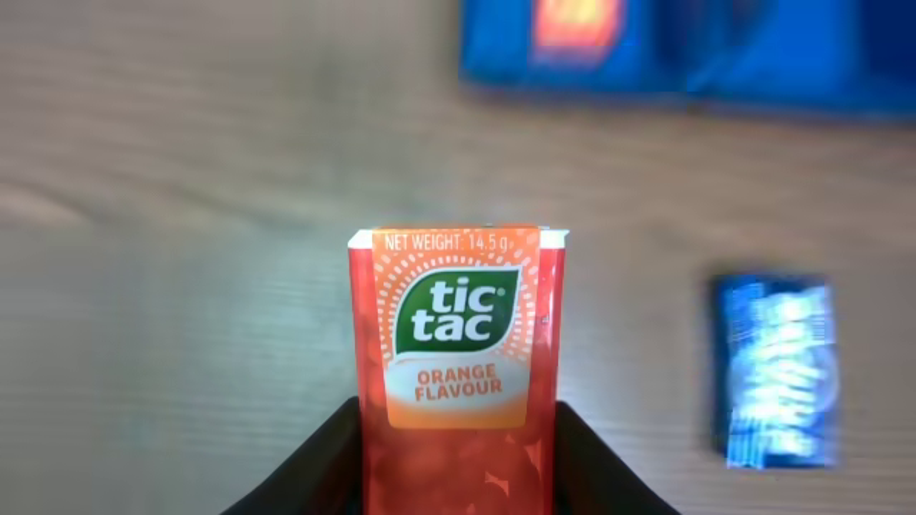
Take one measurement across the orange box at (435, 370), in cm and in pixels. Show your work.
True span ≈ 3.5 cm
Endpoints: (358, 370), (556, 370)
Span in the image = 556 - 358 = 198 px
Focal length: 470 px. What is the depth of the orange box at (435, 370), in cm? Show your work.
Distance = focal length * true span / span in the image = 470 * 3.5 / 198 = 8.3 cm
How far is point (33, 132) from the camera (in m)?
0.208
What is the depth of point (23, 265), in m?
0.200
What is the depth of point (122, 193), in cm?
20.6
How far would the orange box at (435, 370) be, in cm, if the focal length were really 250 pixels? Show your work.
Distance = focal length * true span / span in the image = 250 * 3.5 / 198 = 4.4 cm
